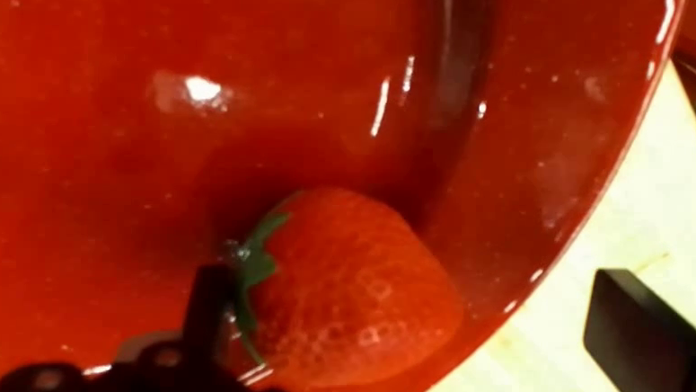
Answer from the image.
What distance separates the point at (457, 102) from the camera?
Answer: About 6.0 in
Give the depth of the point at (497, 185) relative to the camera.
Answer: About 6.3 in
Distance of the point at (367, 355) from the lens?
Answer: About 5.4 in
